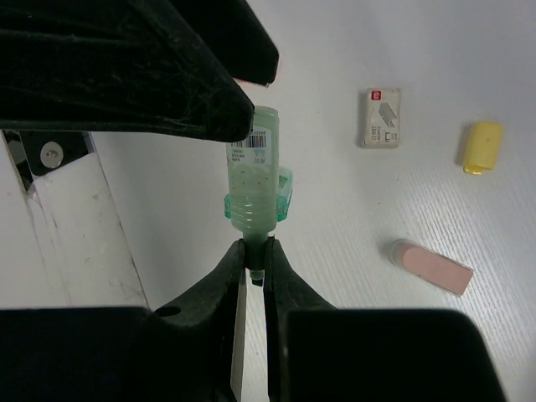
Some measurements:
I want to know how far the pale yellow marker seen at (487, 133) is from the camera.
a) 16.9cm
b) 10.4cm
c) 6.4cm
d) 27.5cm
d)
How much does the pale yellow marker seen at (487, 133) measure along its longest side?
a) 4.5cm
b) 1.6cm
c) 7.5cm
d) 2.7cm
a)
